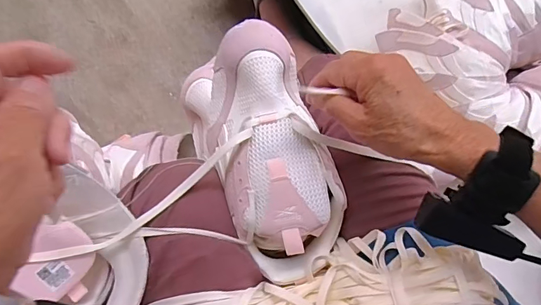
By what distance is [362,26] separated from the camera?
85.9 cm

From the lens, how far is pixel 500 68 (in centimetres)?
71.0

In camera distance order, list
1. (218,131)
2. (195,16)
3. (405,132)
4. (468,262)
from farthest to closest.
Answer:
(195,16)
(218,131)
(468,262)
(405,132)

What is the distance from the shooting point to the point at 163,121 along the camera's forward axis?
2.716 ft

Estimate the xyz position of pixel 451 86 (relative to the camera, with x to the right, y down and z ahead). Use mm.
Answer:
(296, -109, 685)

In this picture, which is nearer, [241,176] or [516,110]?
[241,176]

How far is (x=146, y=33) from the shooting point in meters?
0.868

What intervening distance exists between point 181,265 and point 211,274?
2.8cm

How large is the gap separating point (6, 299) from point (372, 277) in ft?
0.907

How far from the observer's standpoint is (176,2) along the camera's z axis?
887 mm

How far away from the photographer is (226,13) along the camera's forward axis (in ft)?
2.903

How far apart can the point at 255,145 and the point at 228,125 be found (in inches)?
1.95

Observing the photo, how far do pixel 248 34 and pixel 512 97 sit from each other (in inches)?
20.79

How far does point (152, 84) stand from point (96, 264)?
0.503m

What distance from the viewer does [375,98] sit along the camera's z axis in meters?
0.296

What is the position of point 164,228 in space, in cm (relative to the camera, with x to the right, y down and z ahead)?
(-9.8, 7.0, 38.3)

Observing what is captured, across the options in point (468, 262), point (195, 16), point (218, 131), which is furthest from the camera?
point (195, 16)

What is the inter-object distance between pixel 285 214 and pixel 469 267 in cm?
15.7

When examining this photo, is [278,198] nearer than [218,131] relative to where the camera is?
Yes

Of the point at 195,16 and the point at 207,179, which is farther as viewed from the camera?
the point at 195,16

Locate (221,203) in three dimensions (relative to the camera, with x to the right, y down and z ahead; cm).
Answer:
(-4.8, 4.9, 40.7)

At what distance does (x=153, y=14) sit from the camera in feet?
2.884

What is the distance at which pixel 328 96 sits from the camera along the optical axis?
33.1 cm
